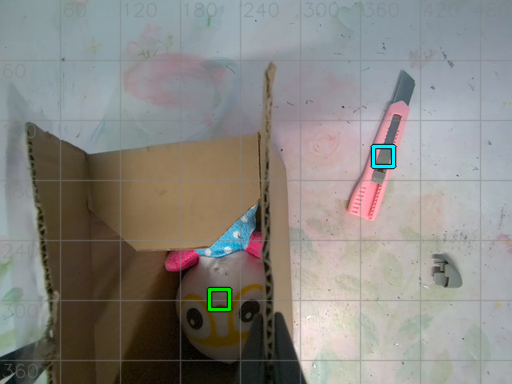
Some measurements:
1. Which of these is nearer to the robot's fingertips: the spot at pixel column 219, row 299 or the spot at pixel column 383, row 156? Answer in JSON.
{"estimate": "spot at pixel column 219, row 299"}
